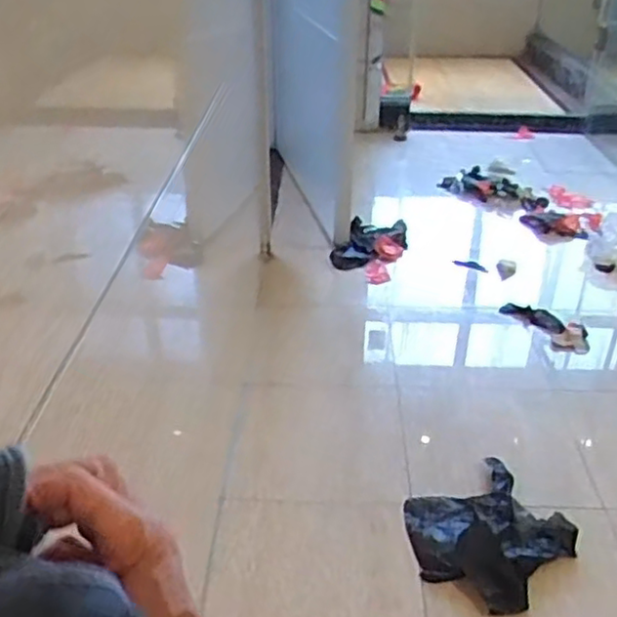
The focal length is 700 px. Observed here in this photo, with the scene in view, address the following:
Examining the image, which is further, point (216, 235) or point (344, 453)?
point (216, 235)

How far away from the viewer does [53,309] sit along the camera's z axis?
2271mm

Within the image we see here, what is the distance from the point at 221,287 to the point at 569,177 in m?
1.06

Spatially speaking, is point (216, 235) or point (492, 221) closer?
point (216, 235)

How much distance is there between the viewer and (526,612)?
2.960 ft

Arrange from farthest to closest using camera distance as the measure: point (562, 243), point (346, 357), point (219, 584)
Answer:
point (562, 243) → point (346, 357) → point (219, 584)

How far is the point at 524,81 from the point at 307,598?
7.239 feet

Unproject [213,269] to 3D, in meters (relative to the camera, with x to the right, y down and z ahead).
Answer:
(-0.244, -0.099, 1.789)

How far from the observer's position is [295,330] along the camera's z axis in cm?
151.9

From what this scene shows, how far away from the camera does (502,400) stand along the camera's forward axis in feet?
4.08

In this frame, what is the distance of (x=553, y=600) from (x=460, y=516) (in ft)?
0.55

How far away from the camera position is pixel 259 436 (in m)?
1.21

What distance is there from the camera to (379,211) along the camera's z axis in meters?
1.97

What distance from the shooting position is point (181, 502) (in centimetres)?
106.1

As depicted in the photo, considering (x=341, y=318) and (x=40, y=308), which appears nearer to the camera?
(x=341, y=318)

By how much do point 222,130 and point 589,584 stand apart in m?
1.49

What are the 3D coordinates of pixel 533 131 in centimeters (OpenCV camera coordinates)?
(76.7, -60.4, 237.1)

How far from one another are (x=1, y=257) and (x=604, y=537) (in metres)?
1.83

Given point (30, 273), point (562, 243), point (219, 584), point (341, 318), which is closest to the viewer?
point (219, 584)

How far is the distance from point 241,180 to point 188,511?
43.20 inches

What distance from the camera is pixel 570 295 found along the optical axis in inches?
68.49

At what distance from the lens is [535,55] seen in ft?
8.40

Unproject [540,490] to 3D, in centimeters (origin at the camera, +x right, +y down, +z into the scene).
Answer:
(36.2, 28.4, 108.0)
